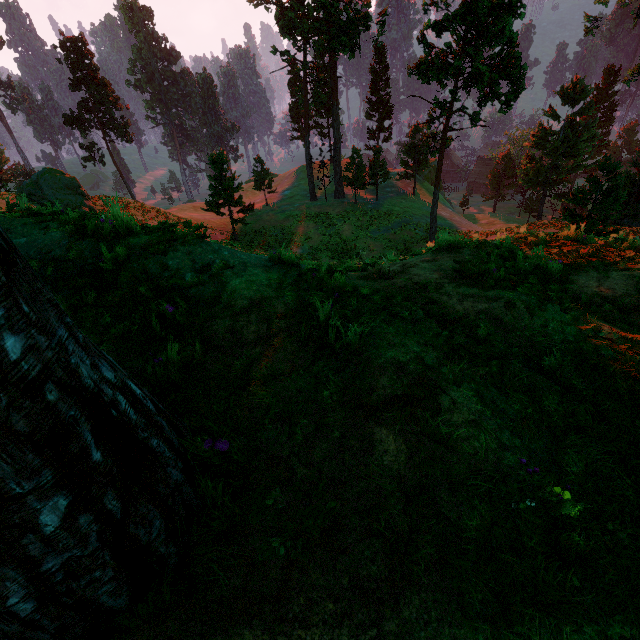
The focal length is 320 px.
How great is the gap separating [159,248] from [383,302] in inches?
121

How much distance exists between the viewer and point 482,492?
206 cm

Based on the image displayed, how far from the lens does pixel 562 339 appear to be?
3443 mm

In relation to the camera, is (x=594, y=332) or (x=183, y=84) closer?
(x=594, y=332)

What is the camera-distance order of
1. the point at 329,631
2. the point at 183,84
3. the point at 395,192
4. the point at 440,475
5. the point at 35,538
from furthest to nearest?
the point at 183,84
the point at 395,192
the point at 440,475
the point at 329,631
the point at 35,538

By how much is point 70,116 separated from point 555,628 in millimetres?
65696

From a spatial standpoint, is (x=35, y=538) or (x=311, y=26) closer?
(x=35, y=538)

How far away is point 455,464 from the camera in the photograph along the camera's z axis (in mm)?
2188

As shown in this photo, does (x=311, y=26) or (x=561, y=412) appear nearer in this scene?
(x=561, y=412)

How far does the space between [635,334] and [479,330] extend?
75.5 inches

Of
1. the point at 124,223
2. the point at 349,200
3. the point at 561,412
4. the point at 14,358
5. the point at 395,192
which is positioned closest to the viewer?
the point at 14,358

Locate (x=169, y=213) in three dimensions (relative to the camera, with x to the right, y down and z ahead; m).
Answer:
(-16.05, -11.36, 34.12)

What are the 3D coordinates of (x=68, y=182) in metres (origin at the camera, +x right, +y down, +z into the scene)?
(-18.70, -10.23, 23.80)

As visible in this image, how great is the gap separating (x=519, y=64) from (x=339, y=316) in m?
28.1

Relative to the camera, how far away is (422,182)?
50188 millimetres

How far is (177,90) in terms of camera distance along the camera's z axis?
255ft

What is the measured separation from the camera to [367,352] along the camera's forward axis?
299cm

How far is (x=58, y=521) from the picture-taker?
1.31 m

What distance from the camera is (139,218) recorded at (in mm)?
29359

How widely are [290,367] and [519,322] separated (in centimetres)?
265

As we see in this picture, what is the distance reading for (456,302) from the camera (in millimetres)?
3938

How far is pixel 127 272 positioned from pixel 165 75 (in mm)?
97538

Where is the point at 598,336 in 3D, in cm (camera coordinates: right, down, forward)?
(298, 18, 343)
